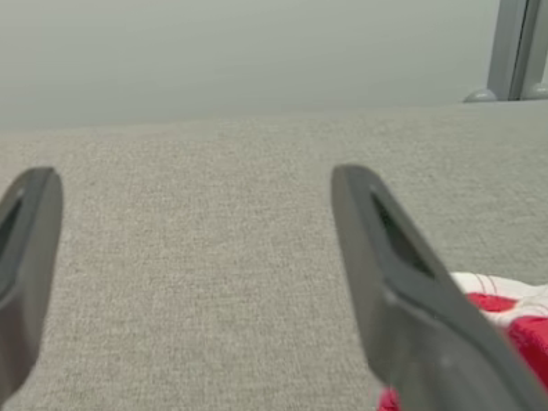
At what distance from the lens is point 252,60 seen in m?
0.738

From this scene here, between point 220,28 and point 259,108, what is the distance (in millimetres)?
103

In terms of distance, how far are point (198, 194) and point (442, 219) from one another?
0.427 feet

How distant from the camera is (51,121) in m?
0.751

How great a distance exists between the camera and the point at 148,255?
0.329 meters

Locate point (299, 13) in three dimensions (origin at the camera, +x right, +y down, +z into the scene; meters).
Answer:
(0.028, -0.207, 0.713)

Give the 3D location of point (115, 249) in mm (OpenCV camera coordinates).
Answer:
(-79, 22, 334)

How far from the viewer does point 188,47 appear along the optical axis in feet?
2.363

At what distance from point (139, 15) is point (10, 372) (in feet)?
2.180

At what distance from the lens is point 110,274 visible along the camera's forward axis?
12.55 inches

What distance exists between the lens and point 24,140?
1.467 feet

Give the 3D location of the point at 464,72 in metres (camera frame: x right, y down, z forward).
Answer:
(0.216, -0.153, 0.777)

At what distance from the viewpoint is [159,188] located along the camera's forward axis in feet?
1.267

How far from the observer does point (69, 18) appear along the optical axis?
687 millimetres

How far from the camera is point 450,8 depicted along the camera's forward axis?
73.2 centimetres

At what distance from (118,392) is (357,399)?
9.0 cm
